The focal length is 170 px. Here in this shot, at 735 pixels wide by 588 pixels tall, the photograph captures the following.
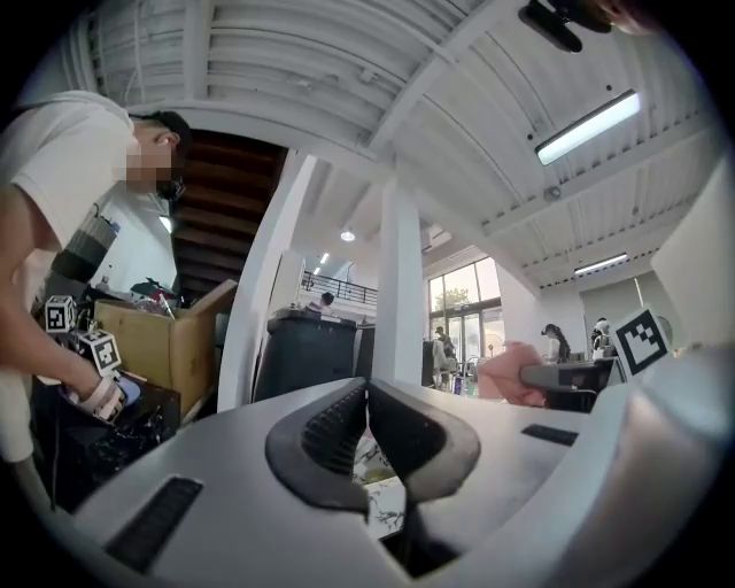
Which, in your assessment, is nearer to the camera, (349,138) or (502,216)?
(349,138)

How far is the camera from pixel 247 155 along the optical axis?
3.931ft

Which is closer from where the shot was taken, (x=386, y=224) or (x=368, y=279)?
(x=386, y=224)

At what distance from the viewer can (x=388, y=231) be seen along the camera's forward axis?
4.192ft

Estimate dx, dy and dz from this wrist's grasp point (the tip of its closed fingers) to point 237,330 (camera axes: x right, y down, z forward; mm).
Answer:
(-664, 125, 654)

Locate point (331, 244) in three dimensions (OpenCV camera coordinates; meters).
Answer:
(-1.277, -1.907, 6.250)

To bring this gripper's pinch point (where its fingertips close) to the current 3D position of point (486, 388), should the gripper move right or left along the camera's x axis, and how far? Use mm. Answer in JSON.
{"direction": "right", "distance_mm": 173}

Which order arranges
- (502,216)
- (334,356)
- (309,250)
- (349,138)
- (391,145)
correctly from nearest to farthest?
(334,356)
(349,138)
(391,145)
(502,216)
(309,250)

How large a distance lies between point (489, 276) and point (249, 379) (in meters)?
6.994

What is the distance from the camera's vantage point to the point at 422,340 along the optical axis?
40.08 inches

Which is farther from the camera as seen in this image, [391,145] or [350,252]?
[350,252]

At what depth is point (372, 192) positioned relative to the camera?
14.704 ft

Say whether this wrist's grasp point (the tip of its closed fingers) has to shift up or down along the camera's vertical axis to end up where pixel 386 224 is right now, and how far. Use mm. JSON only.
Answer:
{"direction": "up", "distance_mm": 626}

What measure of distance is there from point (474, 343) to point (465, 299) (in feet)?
5.570

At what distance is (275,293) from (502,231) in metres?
3.039

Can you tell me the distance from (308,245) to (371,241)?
91.43 inches

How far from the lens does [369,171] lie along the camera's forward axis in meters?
1.403

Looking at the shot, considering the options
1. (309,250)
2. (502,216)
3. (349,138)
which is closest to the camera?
(349,138)

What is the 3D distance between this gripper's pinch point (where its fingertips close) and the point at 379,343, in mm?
996

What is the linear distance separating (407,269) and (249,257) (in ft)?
3.109

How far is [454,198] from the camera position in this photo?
1.839 metres

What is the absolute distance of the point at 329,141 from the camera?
3.722 feet

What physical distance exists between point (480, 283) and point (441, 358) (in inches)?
208.49

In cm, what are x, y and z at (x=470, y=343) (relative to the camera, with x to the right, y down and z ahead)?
(366.6, 171.0, 546.8)

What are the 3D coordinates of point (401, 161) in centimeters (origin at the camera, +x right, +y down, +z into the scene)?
(35.2, -133.0, 145.8)

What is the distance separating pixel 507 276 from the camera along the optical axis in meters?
4.846

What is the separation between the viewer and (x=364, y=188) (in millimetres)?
4461
